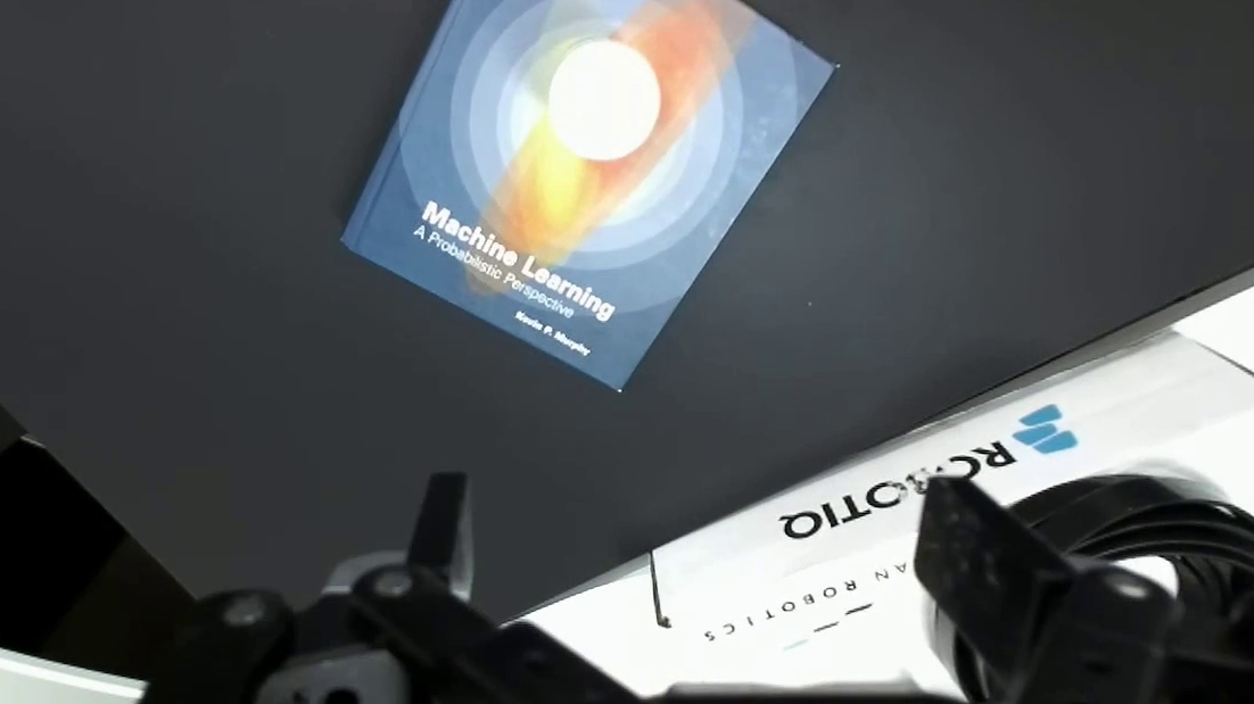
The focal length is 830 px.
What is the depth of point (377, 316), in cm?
59.3
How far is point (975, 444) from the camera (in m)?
0.606
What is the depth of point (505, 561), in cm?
69.2
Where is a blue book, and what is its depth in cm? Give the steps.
Location: (596, 228)
Endpoints: (424, 62), (730, 223)
Size in the image = √((730 − 424)² + (223 − 62)²) = 346 px
Physical size ≈ 20.6 cm
Depth = focal length × physical size ÷ size in the image = 830 × 20.6 ÷ 346 = 49.4 cm
